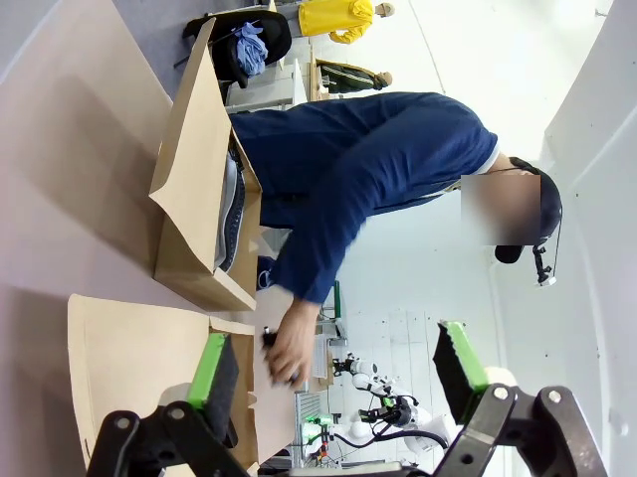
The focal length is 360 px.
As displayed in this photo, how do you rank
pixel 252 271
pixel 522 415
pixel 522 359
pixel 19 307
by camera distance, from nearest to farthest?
pixel 522 415, pixel 19 307, pixel 252 271, pixel 522 359

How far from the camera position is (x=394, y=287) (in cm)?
398.5

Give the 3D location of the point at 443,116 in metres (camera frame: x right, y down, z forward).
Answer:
(0.248, -0.252, 0.657)

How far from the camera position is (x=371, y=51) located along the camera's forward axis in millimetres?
2894

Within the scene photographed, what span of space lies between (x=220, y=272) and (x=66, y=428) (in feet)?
0.86

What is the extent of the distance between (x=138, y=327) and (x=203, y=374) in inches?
8.29

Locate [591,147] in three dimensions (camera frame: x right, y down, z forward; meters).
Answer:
(2.051, -0.723, 2.089)

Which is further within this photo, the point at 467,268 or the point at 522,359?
the point at 467,268

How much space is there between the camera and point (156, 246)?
0.44 metres

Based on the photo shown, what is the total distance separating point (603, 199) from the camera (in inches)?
79.02

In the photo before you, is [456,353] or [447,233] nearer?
[456,353]

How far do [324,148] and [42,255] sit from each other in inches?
23.36

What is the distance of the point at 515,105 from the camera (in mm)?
2693

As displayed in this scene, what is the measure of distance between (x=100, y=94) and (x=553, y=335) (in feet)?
11.36

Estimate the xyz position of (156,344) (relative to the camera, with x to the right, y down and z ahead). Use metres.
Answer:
(-0.146, 0.091, 0.295)

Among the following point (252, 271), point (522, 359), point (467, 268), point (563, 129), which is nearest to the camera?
point (252, 271)

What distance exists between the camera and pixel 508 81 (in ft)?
8.55

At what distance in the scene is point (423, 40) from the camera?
9.040ft

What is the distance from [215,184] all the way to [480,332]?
394.3 centimetres

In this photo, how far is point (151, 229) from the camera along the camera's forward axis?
0.43 meters

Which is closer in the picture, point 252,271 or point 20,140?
point 20,140

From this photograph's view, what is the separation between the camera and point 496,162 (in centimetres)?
75.7

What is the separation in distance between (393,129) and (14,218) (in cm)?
60.7
